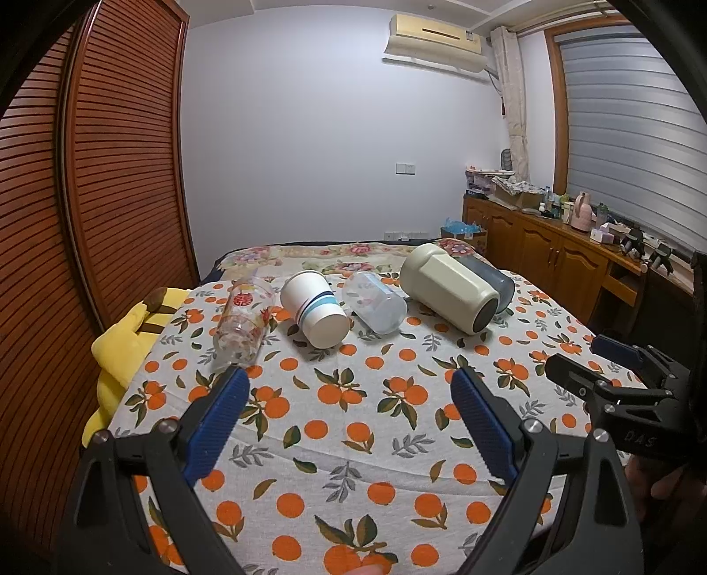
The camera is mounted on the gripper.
Jaw opening for the paper cup at (308, 298)?
5.4 cm.

If I drew a straight line from the yellow plush toy at (121, 350) to the paper cup at (308, 298), how long would it be?
40.7 cm.

Compute the real length of the paper cup at (308, 298).
10.3 cm.

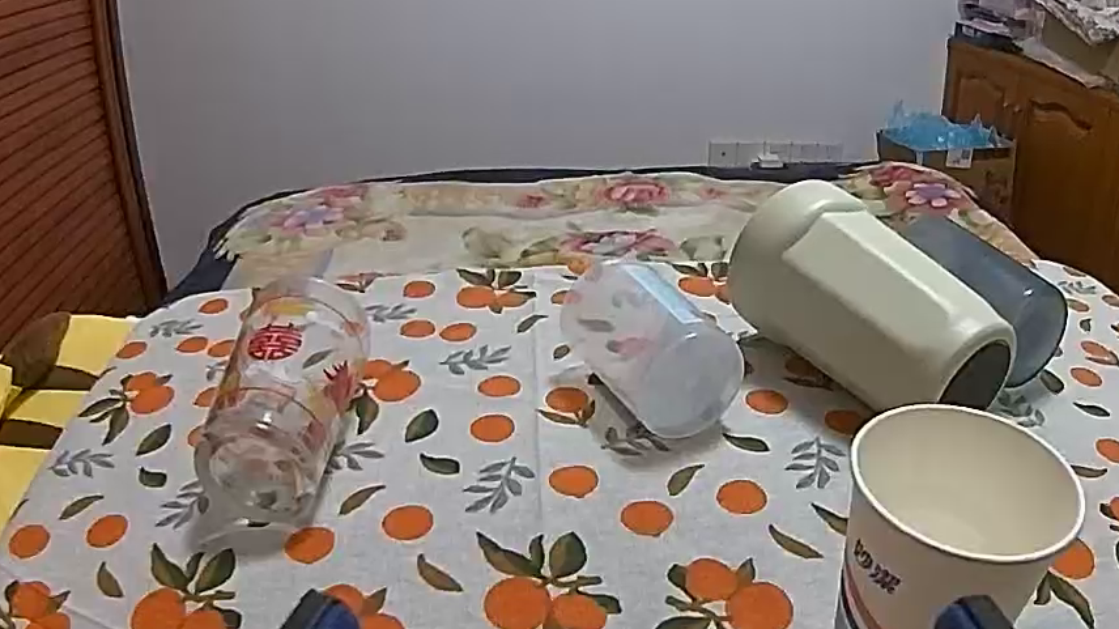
Jaw opening for the frosted plastic cup at (675, 370)?
5.3 cm.

Compute the real length of the frosted plastic cup at (675, 370).
9.5 cm.

